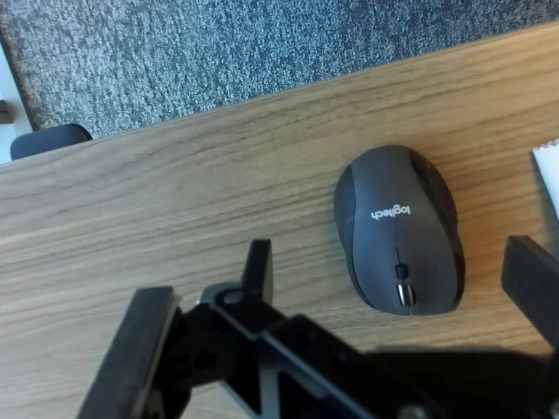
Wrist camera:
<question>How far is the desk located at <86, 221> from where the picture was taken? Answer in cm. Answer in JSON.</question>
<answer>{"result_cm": 31.1}</answer>
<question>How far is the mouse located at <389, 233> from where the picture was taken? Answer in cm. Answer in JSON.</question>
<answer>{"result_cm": 21.9}</answer>
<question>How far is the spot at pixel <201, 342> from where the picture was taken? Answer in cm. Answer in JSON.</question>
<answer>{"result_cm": 11.1}</answer>
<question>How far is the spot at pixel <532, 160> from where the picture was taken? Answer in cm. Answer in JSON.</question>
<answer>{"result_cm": 23.1}</answer>
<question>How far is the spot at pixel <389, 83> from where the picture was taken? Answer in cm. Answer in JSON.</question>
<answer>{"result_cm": 24.0}</answer>
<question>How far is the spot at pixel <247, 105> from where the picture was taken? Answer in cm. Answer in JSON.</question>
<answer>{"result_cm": 26.3}</answer>
